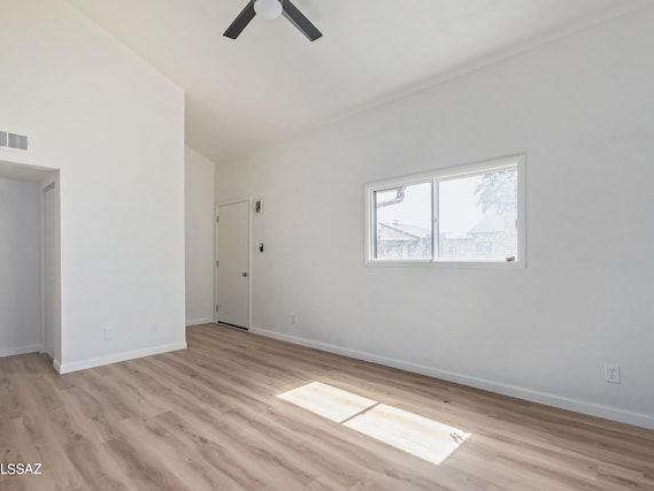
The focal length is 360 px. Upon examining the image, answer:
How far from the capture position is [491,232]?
11.0ft

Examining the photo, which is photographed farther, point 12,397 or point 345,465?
point 12,397

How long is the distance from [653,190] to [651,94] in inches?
26.0

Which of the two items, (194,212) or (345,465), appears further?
(194,212)

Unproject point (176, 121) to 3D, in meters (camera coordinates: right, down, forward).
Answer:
(-1.92, -1.58, 4.56)

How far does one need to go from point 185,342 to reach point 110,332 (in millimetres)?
954

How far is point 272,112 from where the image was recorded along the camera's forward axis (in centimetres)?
465

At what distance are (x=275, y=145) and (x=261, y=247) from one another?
154cm

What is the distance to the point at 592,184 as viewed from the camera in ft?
9.21

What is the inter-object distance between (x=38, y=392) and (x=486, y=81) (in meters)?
4.83

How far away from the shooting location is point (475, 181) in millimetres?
3452

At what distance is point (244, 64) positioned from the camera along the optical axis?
3.93m

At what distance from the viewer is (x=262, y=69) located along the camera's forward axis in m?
3.93

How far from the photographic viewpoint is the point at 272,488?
1.89 metres

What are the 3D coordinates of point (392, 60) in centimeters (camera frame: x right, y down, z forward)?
(61, -173, 344)

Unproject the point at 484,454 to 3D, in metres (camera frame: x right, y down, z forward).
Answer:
(0.95, 1.27, 2.26)

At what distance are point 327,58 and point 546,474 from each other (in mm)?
3641

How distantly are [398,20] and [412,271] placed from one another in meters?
2.28

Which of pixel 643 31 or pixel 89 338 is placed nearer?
pixel 643 31

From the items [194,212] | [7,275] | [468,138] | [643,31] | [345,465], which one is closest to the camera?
[345,465]

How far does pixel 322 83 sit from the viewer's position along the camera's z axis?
3.94 meters

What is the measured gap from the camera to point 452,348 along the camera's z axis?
3.51 metres

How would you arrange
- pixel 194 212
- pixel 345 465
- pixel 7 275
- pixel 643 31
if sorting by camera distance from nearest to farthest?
pixel 345 465 → pixel 643 31 → pixel 7 275 → pixel 194 212
